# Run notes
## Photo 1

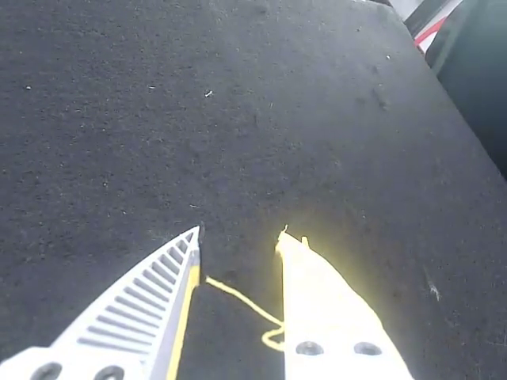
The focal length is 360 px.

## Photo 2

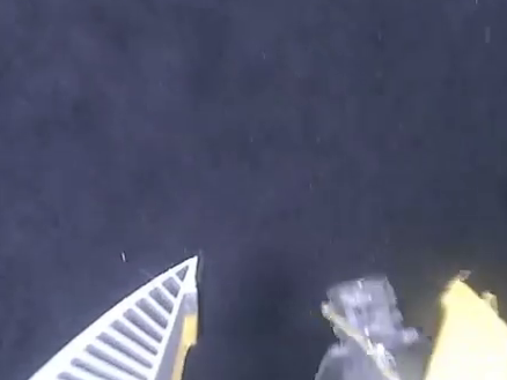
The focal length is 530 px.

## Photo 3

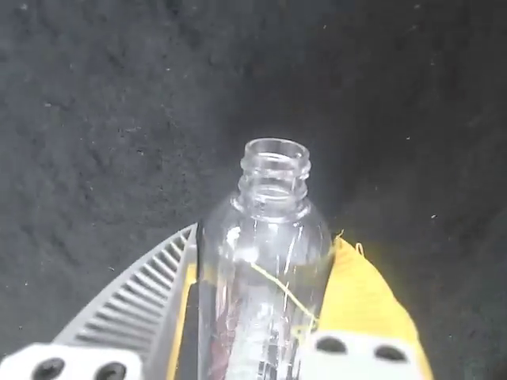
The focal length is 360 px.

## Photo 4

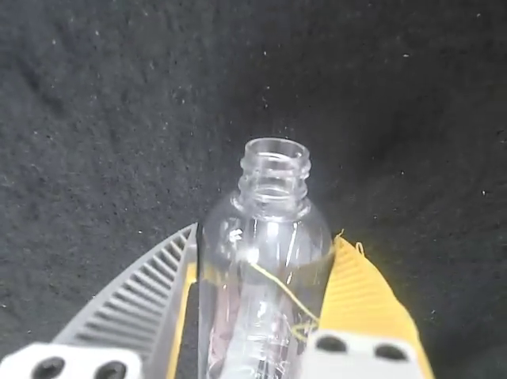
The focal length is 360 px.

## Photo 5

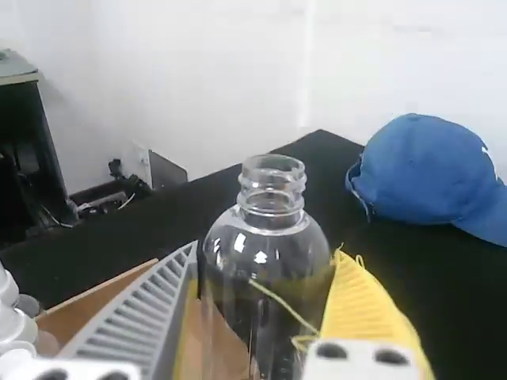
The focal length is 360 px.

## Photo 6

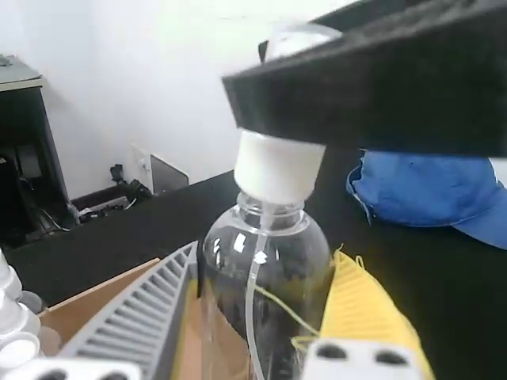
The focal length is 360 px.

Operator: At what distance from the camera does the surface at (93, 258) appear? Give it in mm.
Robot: Approximately 449 mm.
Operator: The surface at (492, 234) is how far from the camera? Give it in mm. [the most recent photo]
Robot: Maybe 464 mm.
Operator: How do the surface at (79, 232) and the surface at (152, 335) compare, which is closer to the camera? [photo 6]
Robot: Going with the surface at (152, 335).
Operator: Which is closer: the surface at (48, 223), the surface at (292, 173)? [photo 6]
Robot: Closer: the surface at (292, 173)
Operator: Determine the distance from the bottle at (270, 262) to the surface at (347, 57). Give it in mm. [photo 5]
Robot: Roughly 673 mm.
